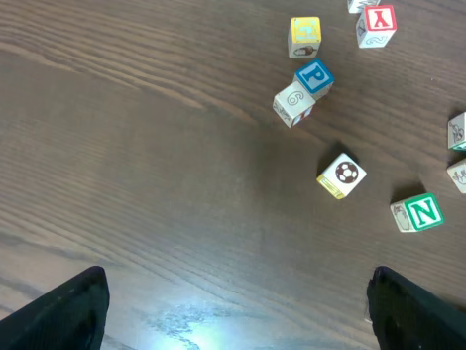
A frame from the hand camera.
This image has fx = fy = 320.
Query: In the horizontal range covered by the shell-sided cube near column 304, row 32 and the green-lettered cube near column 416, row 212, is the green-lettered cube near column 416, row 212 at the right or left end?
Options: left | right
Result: right
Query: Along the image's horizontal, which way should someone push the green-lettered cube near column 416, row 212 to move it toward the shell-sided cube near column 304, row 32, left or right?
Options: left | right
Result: left
